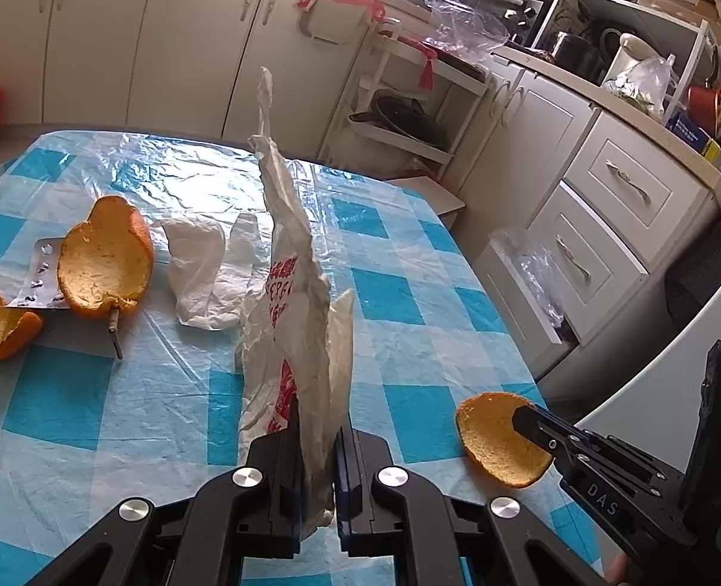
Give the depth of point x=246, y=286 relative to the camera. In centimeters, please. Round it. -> 24
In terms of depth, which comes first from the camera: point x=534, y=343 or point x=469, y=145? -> point x=534, y=343
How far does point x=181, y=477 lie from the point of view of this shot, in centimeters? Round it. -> 14
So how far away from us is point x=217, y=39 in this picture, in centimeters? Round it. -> 92
